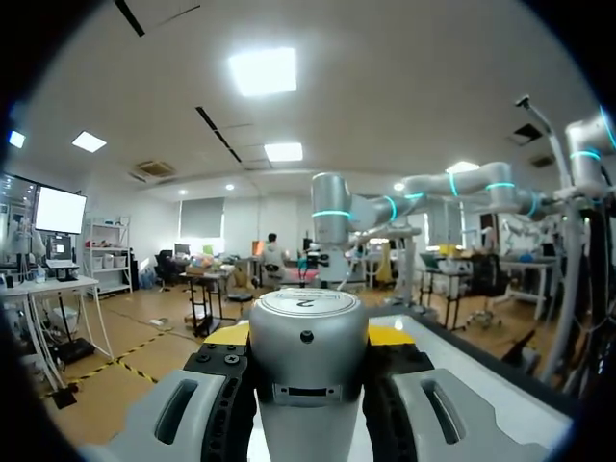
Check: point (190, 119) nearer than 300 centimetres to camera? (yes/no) Yes
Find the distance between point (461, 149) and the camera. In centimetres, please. The depth is 264.5 centimetres.
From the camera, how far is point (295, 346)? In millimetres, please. Estimated at 67 millimetres.
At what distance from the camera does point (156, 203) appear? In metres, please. 4.292 metres from the camera.
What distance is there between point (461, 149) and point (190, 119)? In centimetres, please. Best guess: 424.7 centimetres.
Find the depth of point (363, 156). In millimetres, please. 3425 millimetres or so.
